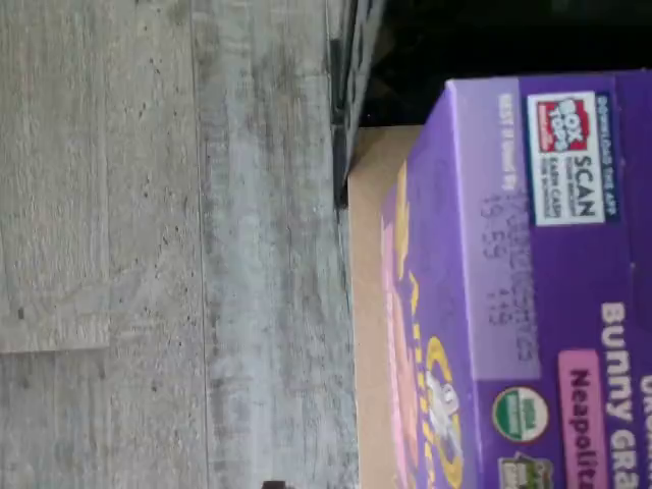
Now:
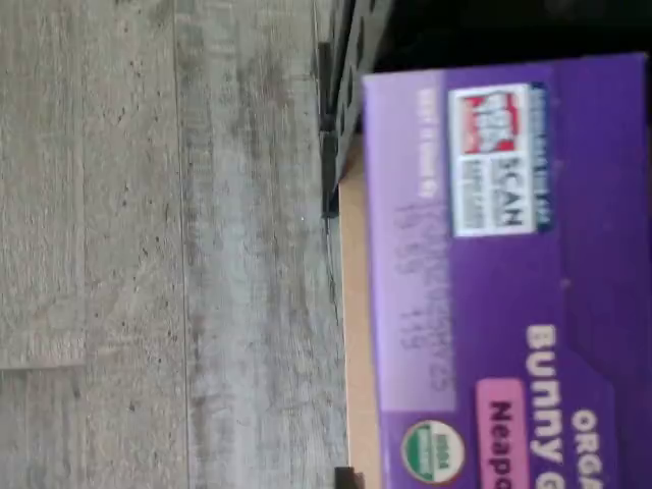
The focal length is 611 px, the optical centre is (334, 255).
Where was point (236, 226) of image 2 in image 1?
[252, 216]
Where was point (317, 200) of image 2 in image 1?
[329, 191]
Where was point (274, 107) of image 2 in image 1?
[287, 102]
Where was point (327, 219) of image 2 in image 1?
[338, 210]
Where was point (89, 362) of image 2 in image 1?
[113, 345]
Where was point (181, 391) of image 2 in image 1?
[200, 373]
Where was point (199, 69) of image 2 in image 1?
[215, 66]
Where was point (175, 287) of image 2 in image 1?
[194, 275]
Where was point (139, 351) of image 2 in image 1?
[160, 335]
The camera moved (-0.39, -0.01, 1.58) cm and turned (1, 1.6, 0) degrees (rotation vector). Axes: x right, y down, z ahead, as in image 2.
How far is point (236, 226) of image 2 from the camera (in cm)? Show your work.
In image 1: (252, 216)
Lens distortion: small
Without the rotation = (252, 216) rotated by (-1, -1.6, 0) degrees = (235, 227)
Disparity in x = 235 − 236 = -1 px, too small to triangulate
Estimated depth ≈ 37.2 cm
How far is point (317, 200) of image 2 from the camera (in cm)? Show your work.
In image 1: (329, 191)
Lens distortion: small
Without the rotation = (329, 191) rotated by (-1, -1.6, 0) degrees = (312, 202)
Disparity in x = 312 − 317 = -5 px, too small to triangulate
Estimated depth ≈ 37.8 cm
